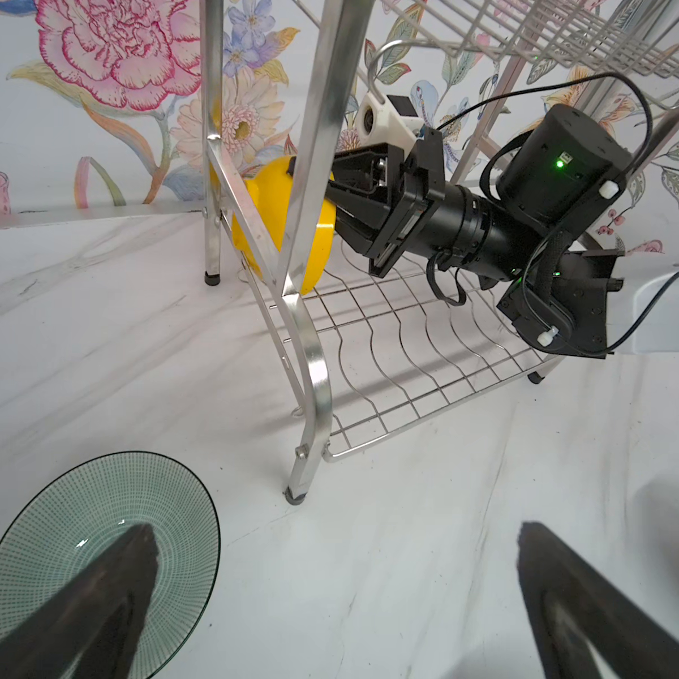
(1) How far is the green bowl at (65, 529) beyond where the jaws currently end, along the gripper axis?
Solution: 9.4 cm
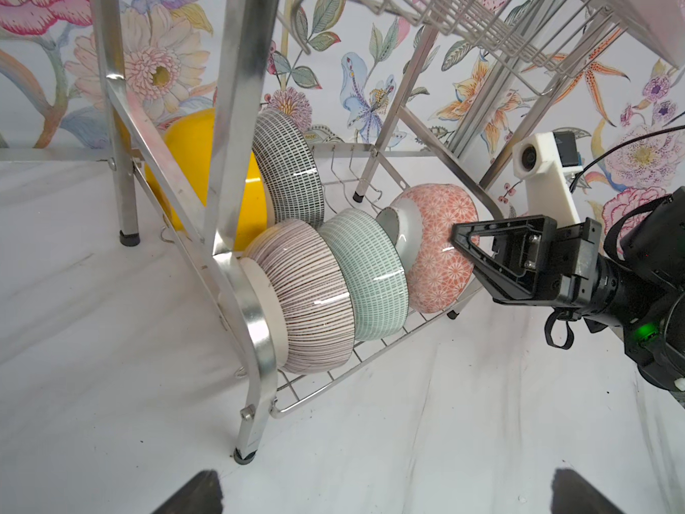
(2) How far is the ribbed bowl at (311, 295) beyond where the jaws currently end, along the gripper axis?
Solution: 13.3 cm
